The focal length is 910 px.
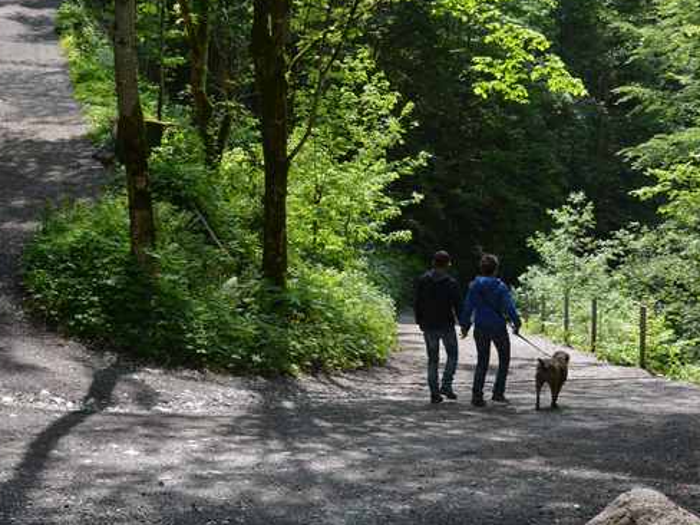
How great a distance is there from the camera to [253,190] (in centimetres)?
1815

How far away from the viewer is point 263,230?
15.6m

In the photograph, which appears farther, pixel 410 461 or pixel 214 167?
pixel 214 167

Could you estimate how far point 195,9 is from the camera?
856 inches

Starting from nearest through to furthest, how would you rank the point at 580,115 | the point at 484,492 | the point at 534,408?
the point at 484,492, the point at 534,408, the point at 580,115

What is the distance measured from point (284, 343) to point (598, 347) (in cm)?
979

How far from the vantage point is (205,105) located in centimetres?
1865

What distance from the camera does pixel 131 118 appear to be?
1190cm

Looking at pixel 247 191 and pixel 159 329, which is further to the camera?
pixel 247 191

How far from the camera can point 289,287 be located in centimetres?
1447

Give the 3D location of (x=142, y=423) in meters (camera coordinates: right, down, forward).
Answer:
(-2.05, 1.59, 8.95)

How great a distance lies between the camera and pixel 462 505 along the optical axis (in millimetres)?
6689

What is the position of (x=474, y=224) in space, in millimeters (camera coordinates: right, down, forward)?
(5144, -1605, 38581)

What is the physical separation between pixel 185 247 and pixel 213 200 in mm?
1963

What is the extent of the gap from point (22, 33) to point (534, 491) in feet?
111

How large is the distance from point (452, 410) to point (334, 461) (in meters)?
3.51

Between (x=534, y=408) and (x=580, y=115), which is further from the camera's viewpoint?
(x=580, y=115)

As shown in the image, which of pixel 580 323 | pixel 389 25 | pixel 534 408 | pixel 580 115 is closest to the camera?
pixel 534 408

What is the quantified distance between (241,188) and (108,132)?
17.2 feet

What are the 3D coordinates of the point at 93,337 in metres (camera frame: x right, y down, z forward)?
(-3.29, 0.97, 11.56)

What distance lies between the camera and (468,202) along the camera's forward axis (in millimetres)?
37542

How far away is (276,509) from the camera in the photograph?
21.0 feet

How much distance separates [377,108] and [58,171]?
879cm
